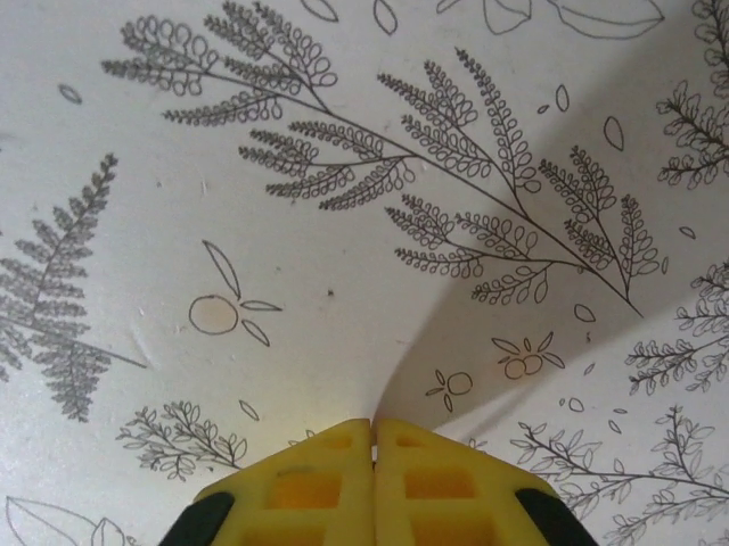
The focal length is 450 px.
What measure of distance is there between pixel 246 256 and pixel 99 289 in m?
0.026

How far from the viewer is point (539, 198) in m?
0.085

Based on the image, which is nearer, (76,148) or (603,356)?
(76,148)

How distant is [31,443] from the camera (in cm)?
8.3

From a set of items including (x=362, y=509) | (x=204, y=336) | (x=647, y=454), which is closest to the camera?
(x=362, y=509)

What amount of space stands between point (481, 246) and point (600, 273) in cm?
2.8

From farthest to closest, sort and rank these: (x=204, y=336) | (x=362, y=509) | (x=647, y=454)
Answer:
(x=647, y=454) → (x=204, y=336) → (x=362, y=509)

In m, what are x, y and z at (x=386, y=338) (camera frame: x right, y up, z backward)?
(0.004, -0.013, -0.089)

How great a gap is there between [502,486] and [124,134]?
78 millimetres

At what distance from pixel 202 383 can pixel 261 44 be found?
61mm

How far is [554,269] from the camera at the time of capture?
91mm

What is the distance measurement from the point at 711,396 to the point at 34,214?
15.1 centimetres

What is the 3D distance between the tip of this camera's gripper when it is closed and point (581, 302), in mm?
53

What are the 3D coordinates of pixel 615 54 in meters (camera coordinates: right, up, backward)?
(0.044, 0.039, -0.079)

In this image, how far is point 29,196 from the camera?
6.9 cm

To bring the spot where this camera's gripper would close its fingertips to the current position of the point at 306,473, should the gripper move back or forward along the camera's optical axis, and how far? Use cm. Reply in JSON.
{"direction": "back", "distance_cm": 2.3}

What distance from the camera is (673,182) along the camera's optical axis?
0.089 m

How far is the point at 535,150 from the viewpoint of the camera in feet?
0.269

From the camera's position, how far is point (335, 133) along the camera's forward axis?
0.245 feet

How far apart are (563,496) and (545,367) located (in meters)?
0.040

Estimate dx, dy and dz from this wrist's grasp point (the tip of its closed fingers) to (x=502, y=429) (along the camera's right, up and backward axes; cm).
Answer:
(3.0, 0.0, -0.8)

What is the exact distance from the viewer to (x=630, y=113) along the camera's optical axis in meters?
0.083

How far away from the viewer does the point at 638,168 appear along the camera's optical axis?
3.42 inches

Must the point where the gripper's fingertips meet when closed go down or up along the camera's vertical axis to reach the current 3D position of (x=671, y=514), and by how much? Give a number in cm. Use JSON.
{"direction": "down", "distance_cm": 3.2}

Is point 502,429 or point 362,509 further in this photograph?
point 502,429

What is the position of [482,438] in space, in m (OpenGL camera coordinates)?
(0.026, -0.038, -0.102)

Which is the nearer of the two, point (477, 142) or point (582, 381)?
point (477, 142)
